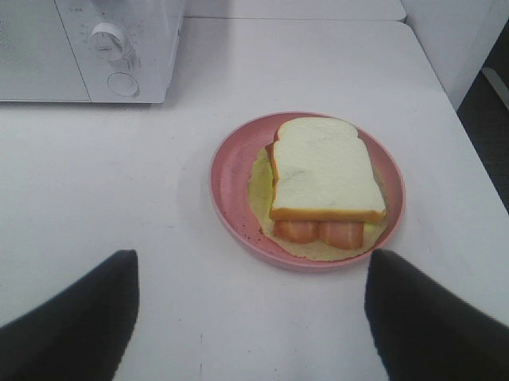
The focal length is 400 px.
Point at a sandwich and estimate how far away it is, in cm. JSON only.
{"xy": [316, 202], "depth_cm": 37.6}
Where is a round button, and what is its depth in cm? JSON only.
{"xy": [122, 83], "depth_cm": 48.8}
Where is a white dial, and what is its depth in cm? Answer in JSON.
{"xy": [110, 43], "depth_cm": 42.6}
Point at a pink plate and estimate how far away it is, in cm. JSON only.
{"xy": [235, 155], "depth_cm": 46.7}
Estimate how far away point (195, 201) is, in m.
0.437
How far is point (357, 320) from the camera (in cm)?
36.0
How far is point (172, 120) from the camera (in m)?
0.518
